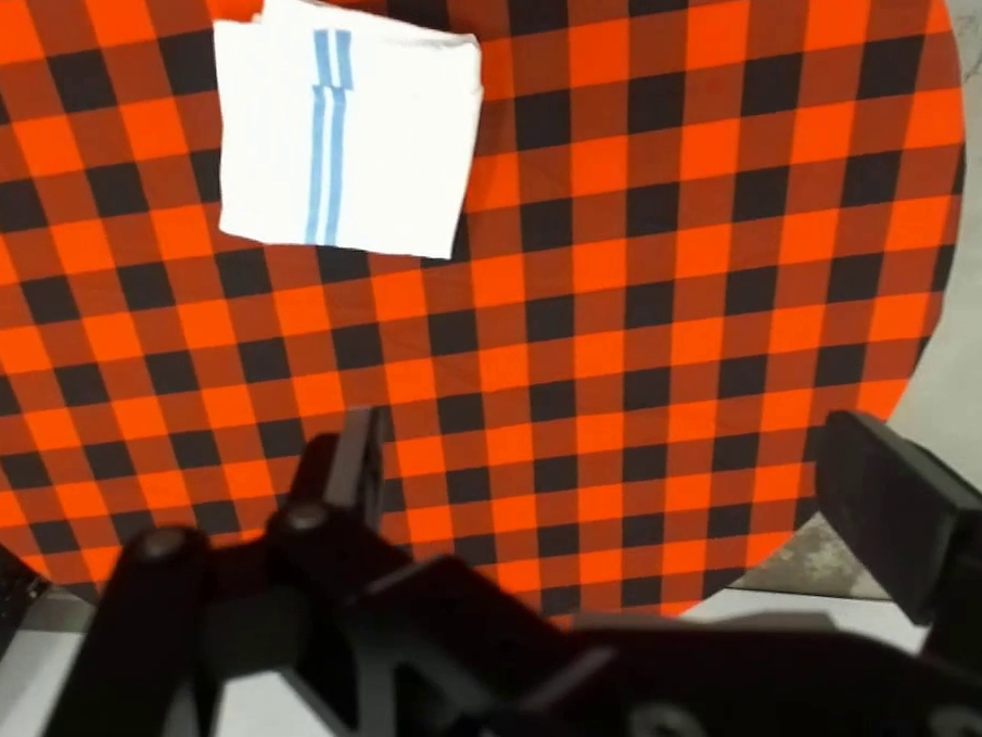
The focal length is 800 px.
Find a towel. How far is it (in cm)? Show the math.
Pixel: (352, 92)
Opposite edges: (222, 112), (476, 134)
Size in the image = √((476 − 222)² + (134 − 112)²) = 255 px
True size ≈ 17.2 cm
Distance = focal length × true size ÷ size in the image = 800 × 17.2 ÷ 255 = 54.0 cm
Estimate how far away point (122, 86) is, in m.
0.562
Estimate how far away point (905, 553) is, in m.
0.132
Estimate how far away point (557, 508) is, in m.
0.741
